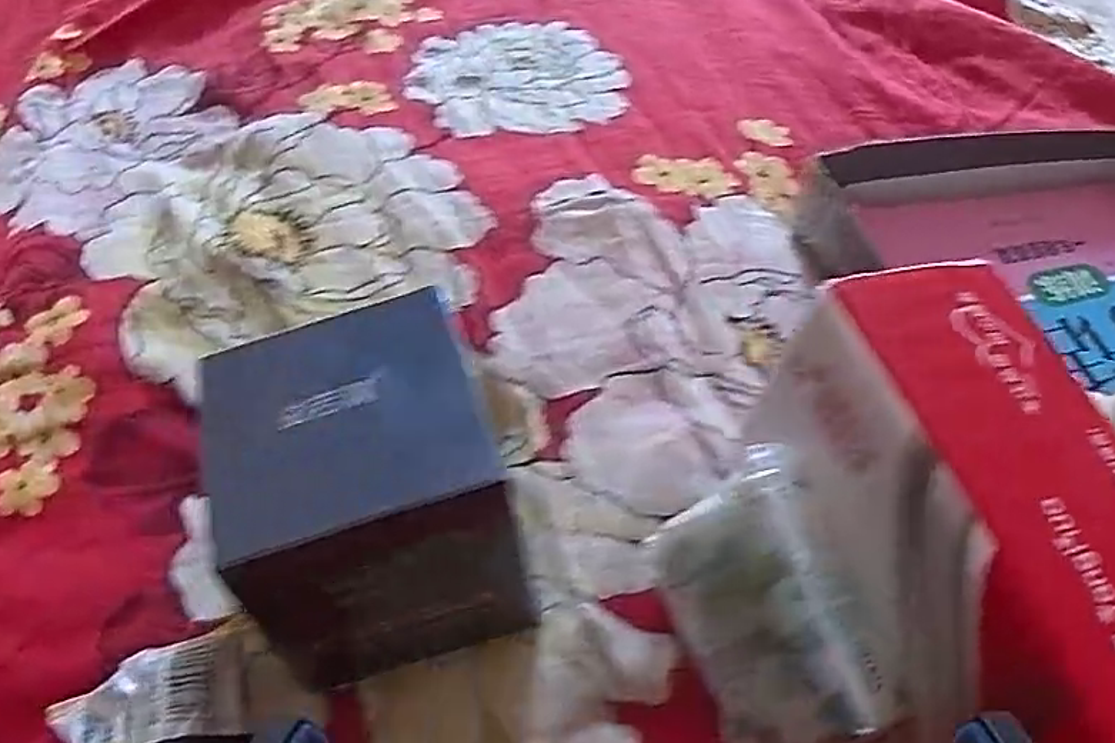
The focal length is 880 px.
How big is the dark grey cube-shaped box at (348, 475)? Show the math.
Physical size ~ 9.6 cm
Edges: (303, 326), (405, 661)
Size in pixels = sqrt((405 - 303)**2 + (661 - 326)**2) = 350 px
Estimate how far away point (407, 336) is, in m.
0.223
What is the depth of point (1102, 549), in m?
0.183
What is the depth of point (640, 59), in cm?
40.6
